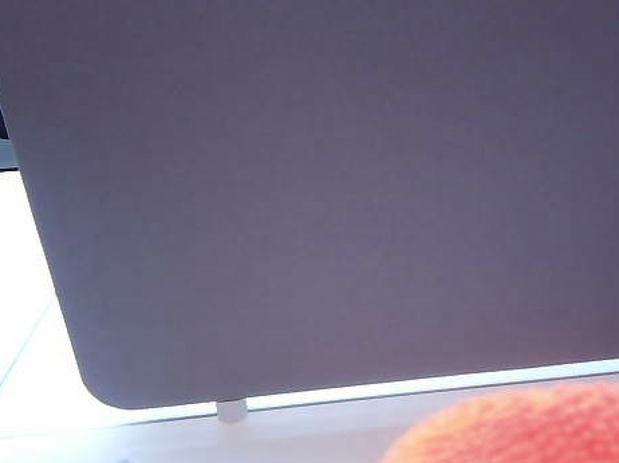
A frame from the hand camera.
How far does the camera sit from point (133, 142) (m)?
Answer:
0.367
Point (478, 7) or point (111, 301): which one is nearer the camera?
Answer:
point (478, 7)
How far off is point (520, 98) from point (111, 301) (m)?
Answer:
0.294
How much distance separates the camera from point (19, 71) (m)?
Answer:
0.346
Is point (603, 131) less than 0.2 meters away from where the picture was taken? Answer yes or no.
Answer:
no
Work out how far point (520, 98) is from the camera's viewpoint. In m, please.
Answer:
0.374
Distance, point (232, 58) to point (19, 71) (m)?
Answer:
0.117
